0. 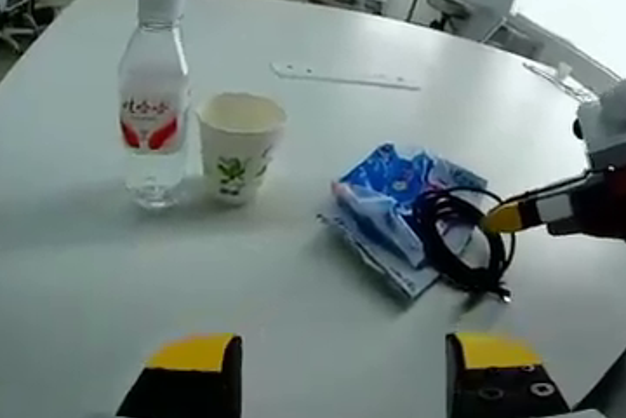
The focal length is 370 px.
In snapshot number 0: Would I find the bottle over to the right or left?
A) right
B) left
B
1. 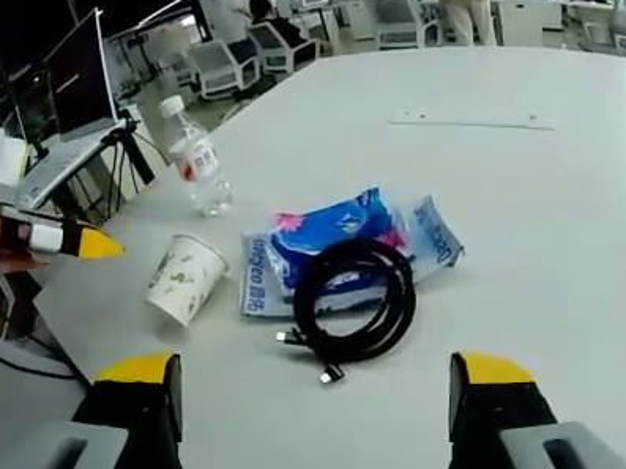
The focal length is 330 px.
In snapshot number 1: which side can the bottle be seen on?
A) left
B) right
A
